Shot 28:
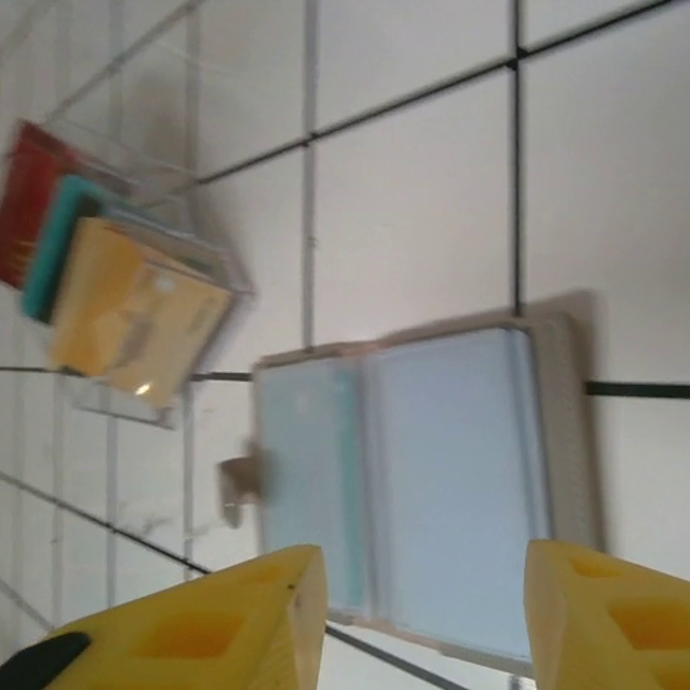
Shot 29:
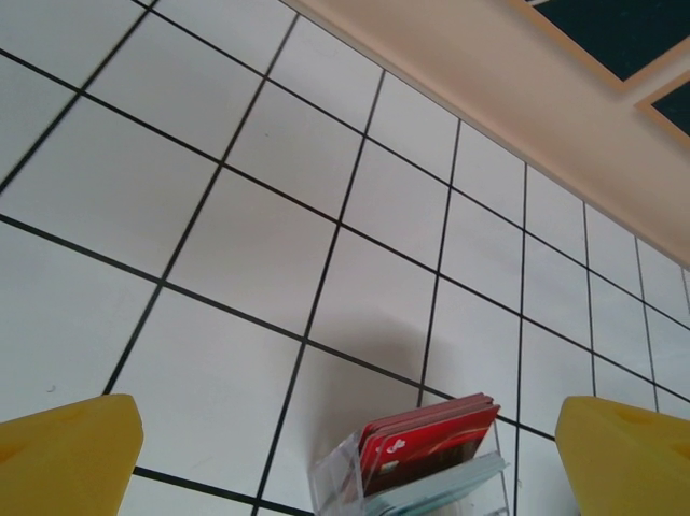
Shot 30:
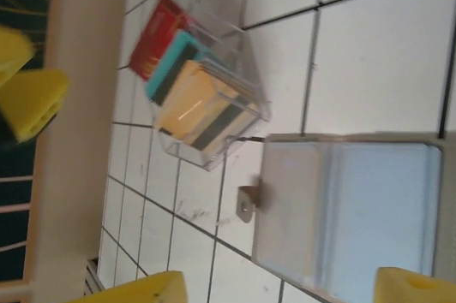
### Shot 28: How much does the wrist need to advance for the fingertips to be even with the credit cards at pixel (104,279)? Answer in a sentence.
The gripper's remaining advance to be level with the credit cards at pixel (104,279) is 0.175 metres.

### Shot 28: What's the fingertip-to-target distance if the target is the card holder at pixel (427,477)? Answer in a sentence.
From the fingertips, the distance to the card holder at pixel (427,477) comes to 0.095 metres.

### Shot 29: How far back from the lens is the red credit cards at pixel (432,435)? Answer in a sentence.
The distance from the camera to the red credit cards at pixel (432,435) is 0.232 metres.

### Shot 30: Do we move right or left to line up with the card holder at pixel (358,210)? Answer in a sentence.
Aligning the TCP with the card holder at pixel (358,210) requires a shift to the right.

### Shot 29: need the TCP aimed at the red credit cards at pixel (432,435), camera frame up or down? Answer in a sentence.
To point straight at the red credit cards at pixel (432,435), the robot's hand shifts in its camera picture down.

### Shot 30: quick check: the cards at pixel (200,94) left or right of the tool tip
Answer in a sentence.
To grasp the cards at pixel (200,94), the jaws have to slide left.

